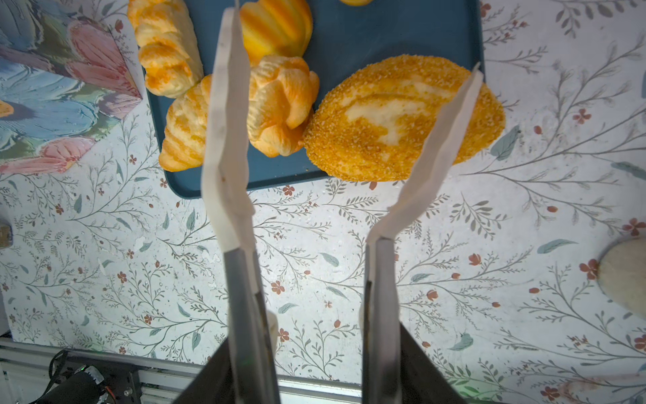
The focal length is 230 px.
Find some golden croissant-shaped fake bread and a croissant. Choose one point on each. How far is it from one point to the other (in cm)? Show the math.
Golden croissant-shaped fake bread: at (164, 34), depth ≈ 24.2 cm
Croissant: at (182, 146), depth ≈ 25.5 cm
Difference in the image plane ≈ 11.1 cm
Depth difference = 25.5 − 24.2 = 1.3 cm
Straight-line distance = √(difference in the image plane² + depth difference²) = √(11.1² + 1.3²) = 11.2 cm
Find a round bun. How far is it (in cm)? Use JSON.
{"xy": [373, 120], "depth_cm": 18.2}
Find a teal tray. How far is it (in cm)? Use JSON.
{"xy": [357, 35], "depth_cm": 23.2}
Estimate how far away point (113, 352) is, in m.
0.399
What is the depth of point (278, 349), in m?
0.310
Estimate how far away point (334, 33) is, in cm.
23.7
